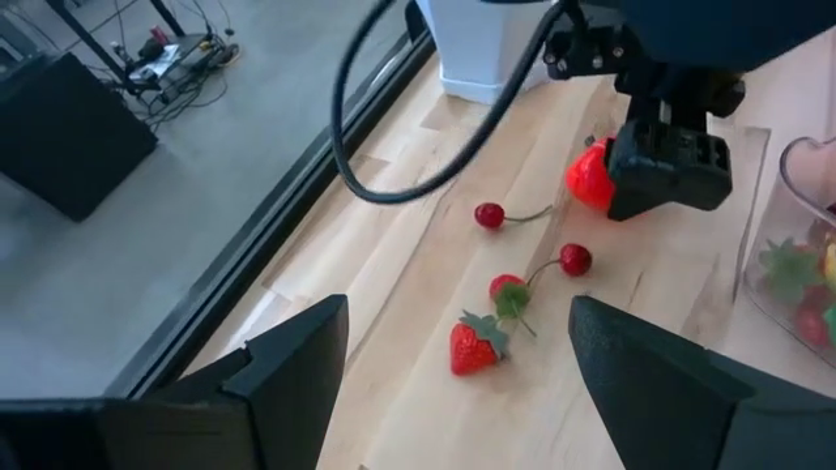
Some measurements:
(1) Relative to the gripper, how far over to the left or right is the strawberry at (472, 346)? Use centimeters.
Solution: right: 2.2
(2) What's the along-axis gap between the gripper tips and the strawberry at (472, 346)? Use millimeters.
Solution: 137
